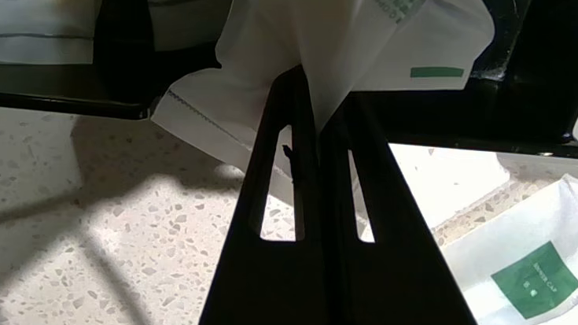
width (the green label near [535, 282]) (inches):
1.1
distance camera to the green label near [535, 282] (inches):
8.4
